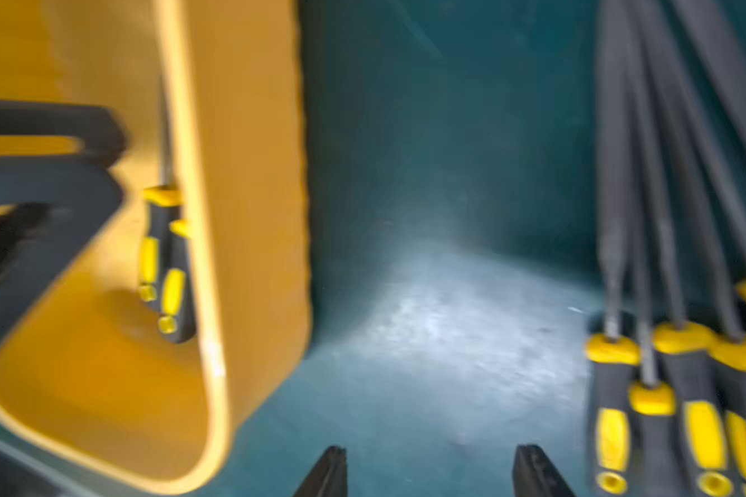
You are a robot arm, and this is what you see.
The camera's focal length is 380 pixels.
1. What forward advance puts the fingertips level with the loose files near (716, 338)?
~0.040 metres.
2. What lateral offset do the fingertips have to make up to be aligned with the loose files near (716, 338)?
Right 0.101 metres.
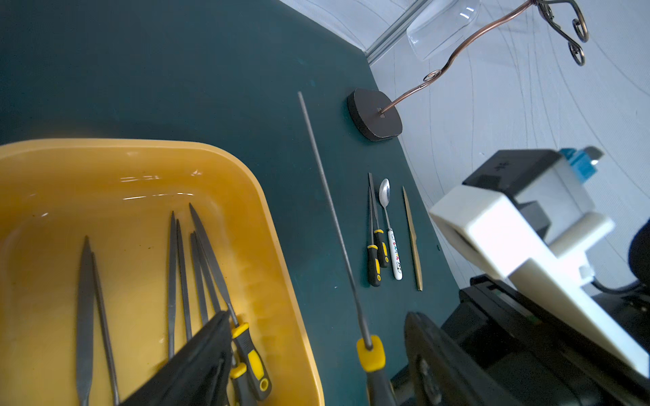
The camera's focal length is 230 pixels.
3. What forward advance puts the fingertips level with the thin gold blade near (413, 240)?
~0.330 metres.
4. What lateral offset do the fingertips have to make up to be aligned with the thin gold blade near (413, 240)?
Right 0.194 metres.
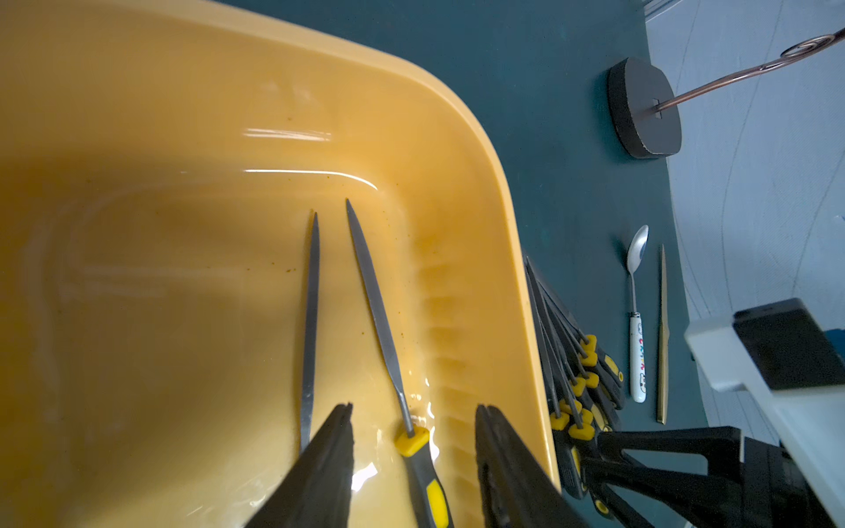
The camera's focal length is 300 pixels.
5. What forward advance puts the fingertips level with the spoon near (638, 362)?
~0.168 metres.
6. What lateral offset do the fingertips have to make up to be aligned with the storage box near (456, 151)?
Right 0.015 metres.
